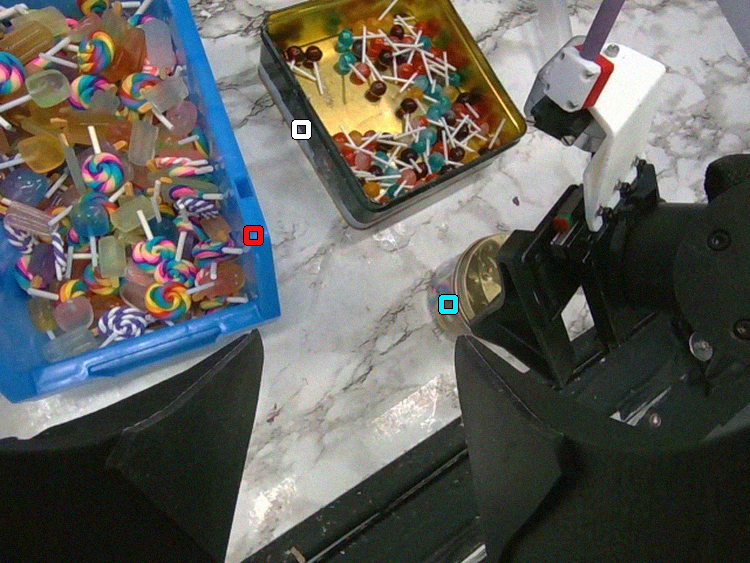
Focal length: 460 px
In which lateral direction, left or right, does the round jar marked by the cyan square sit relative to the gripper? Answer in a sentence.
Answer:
Relative to my fingers, the round jar marked by the cyan square is on my right.
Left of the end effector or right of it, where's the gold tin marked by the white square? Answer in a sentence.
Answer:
Compared with the jaws, the gold tin marked by the white square is off to the left.
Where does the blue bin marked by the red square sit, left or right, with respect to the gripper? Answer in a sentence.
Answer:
Aligning the TCP with the blue bin marked by the red square requires a shift to the left.
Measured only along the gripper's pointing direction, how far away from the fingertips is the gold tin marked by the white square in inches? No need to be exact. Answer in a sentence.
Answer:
The gripper's remaining advance to be level with the gold tin marked by the white square is 10 inches.
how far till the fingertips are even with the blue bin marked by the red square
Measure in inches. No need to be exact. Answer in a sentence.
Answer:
Projected onto the approach axis, the distance from the fingertips to the blue bin marked by the red square comes to 4 inches.
